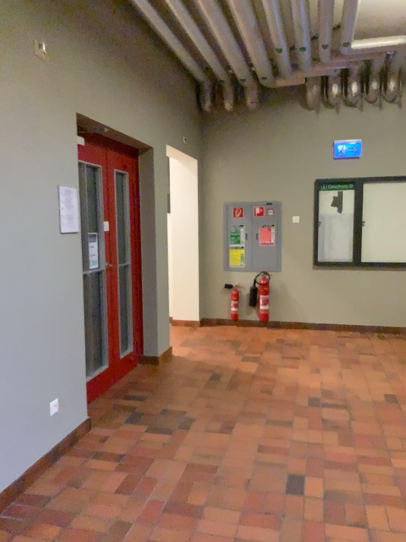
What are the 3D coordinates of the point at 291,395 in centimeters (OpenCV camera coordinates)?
(74, 108, 374)

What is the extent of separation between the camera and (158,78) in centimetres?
458

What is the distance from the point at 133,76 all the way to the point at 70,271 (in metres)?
1.95

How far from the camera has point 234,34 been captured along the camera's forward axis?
4.13 m

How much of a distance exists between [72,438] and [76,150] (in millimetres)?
1973

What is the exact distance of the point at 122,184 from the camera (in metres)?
4.31

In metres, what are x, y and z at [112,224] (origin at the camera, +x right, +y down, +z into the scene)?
(-0.82, -0.37, 4.13)

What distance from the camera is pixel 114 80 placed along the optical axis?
357 cm

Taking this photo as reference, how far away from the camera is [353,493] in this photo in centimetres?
242

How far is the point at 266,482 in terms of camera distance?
251 cm

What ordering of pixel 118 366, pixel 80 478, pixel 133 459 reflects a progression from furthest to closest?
pixel 118 366, pixel 133 459, pixel 80 478

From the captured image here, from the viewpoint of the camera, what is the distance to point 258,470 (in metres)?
2.64

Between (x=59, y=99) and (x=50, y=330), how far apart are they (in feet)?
4.68

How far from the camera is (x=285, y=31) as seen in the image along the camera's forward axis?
4.21 metres

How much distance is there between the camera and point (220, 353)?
495 cm

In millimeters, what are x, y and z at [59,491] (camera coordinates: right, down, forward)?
(-774, 1223, 2449)

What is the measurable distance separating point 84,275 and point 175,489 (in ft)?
6.11

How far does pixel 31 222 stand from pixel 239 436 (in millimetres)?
1916

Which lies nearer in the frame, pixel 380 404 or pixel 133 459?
pixel 133 459

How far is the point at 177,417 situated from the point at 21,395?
127 cm

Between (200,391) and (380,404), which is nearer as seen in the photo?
(380,404)

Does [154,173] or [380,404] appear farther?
[154,173]

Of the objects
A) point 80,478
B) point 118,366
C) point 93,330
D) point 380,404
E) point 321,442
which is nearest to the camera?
point 80,478
